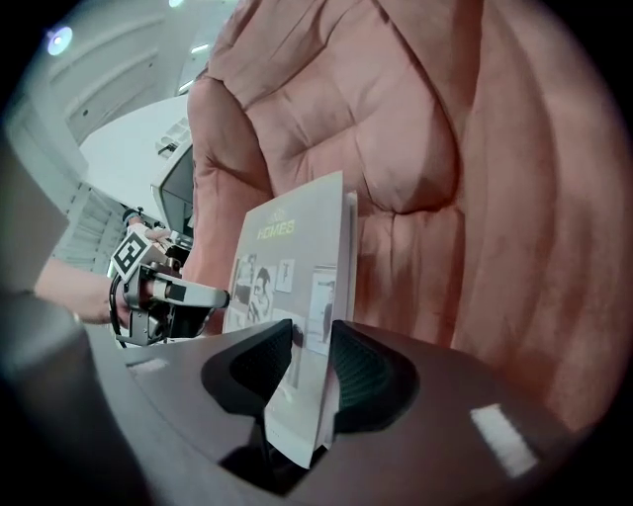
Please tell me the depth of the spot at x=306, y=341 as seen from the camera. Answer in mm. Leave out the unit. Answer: 99
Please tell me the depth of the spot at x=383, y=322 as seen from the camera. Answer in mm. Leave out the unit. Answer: 166
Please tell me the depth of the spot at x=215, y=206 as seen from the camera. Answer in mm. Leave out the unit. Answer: 298
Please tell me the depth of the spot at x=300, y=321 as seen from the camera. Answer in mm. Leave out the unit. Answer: 105
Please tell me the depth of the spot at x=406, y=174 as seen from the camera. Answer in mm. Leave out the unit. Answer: 151
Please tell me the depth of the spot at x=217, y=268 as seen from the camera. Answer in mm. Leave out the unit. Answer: 277
